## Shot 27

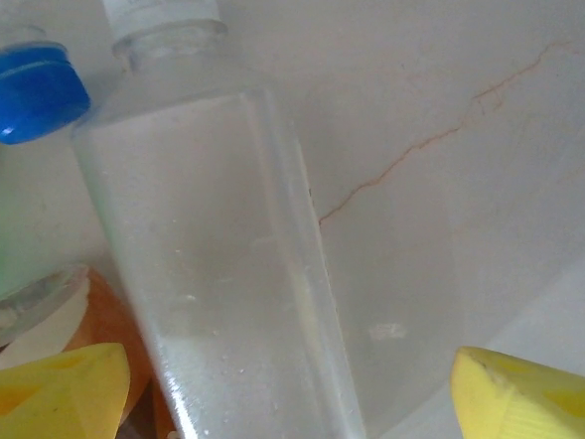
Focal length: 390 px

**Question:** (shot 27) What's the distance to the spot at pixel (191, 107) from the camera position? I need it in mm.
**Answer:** 87

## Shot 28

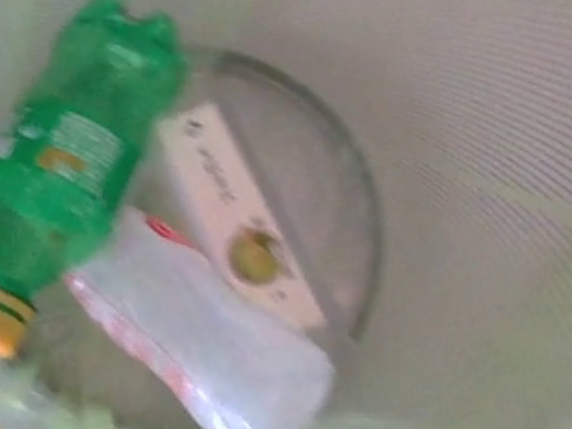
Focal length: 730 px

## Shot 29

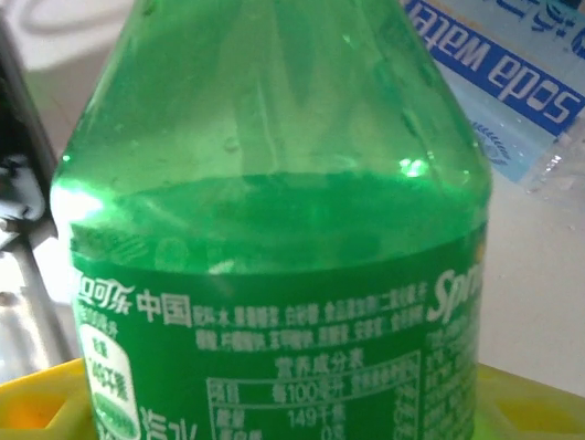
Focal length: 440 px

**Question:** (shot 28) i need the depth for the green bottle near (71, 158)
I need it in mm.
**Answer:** 284

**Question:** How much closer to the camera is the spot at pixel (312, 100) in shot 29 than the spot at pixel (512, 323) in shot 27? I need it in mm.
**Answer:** 113

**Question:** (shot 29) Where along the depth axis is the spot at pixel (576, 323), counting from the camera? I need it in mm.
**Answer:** 189

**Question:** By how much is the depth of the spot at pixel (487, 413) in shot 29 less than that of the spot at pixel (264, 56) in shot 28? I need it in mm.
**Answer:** 335

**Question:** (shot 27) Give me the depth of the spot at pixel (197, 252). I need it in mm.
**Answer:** 93

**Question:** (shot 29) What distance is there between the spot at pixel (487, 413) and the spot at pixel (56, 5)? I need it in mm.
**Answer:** 378

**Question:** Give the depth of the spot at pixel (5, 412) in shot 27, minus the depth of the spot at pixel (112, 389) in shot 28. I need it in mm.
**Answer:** -319

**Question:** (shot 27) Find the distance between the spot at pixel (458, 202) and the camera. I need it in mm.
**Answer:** 150

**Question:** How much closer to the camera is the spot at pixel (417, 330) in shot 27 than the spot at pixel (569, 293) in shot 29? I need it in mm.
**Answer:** 29

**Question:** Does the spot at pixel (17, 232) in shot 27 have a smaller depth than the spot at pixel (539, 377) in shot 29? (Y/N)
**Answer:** Y.

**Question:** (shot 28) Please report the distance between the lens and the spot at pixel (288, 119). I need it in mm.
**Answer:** 429

